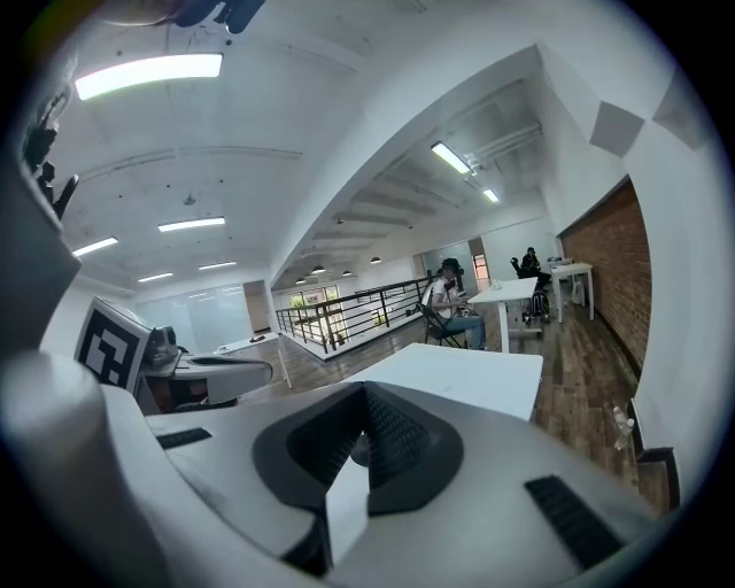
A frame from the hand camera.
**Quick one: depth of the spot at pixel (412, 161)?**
That's 2.31 m.

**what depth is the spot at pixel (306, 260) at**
Close to 3.87 m.

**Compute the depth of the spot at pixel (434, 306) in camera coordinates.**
1.75 m, roughly.

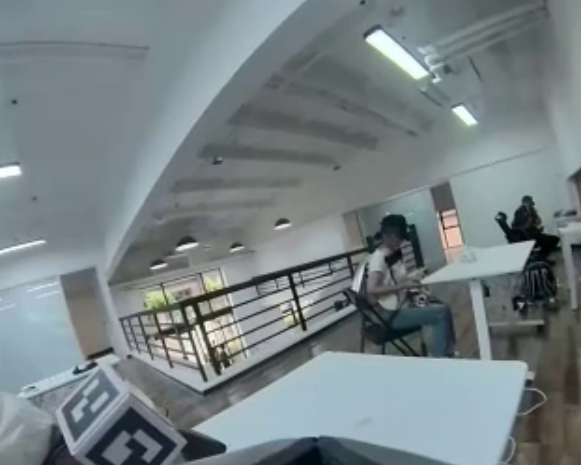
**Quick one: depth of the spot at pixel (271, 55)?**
That's 1.26 m.

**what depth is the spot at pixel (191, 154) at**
Close to 1.98 m.

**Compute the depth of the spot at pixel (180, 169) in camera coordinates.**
2.15 m, roughly.

